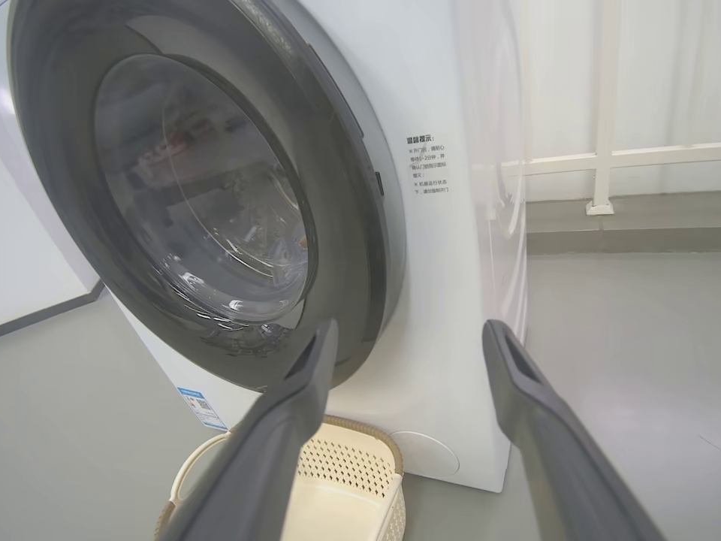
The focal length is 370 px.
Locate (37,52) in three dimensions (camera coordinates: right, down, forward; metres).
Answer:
(-0.303, -0.205, 0.375)

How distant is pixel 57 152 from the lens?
0.445m

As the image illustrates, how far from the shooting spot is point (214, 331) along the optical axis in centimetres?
51.2

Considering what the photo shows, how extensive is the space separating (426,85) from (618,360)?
684 millimetres

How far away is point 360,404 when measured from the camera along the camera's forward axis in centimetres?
50.9

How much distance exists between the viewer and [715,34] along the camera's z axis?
2.799ft

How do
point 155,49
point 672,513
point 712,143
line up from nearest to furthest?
point 155,49 → point 672,513 → point 712,143

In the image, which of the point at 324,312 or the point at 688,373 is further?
the point at 688,373

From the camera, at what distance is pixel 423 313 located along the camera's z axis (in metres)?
0.382

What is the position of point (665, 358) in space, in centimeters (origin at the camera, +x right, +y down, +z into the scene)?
(59.0, 16.9, 64.1)

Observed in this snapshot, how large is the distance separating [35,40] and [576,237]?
1161mm

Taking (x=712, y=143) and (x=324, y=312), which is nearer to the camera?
(x=324, y=312)

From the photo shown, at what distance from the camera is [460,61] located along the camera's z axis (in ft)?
0.877

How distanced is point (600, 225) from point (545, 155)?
0.970ft

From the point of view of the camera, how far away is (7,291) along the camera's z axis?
5.463ft

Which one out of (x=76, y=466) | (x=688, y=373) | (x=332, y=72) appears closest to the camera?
(x=332, y=72)

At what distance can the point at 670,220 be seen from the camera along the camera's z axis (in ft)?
3.140

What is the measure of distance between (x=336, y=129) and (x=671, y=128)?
1.188 m

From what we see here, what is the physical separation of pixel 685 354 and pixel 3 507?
1.416m

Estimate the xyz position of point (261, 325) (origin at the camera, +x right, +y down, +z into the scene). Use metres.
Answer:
(-0.126, 0.071, 0.478)

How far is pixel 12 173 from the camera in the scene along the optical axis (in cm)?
155.8

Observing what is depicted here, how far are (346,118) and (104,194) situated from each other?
368 millimetres

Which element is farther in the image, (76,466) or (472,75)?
(76,466)
